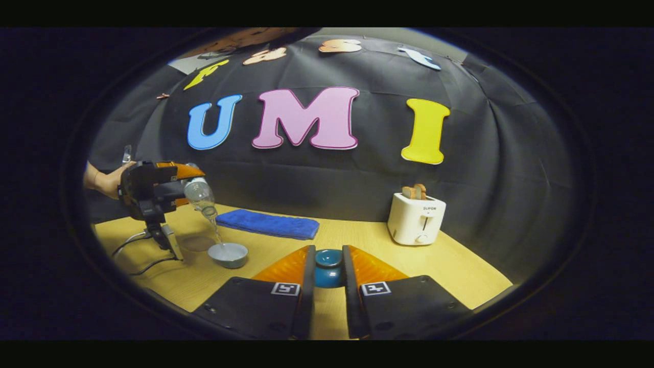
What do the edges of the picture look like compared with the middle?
The edges fade into black around a brighter, rounded fisheye view in the middle.
camera to the spot @ column 328, row 268 distance pls
About 11.4 cm from the camera.
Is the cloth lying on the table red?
No, the cloth on the table is blue.
dist the spot @ column 328, row 268 to the point at column 332, row 227?
Estimated: 40.0 cm.
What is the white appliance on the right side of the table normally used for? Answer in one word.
Toasting
Which is nearer to us in this shot, the point at column 407, row 201 or the point at column 243, row 137?
That would be the point at column 407, row 201.
